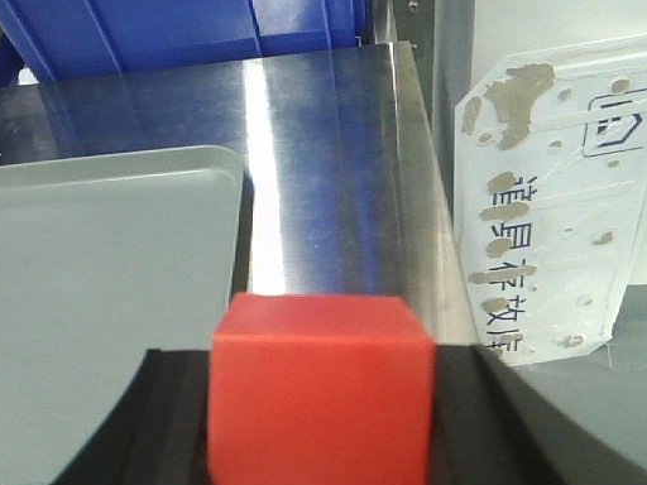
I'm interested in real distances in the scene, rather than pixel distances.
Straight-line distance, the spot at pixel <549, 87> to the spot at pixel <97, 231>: 60.8 cm.
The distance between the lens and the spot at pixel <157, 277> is 38.2 cm.
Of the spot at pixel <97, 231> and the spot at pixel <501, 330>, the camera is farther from the spot at pixel <501, 330>.
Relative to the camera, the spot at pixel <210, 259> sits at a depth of 38.7 cm.
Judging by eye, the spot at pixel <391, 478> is 9.7 cm from the camera.
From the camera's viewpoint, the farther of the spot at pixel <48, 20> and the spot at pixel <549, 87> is the spot at pixel <549, 87>.
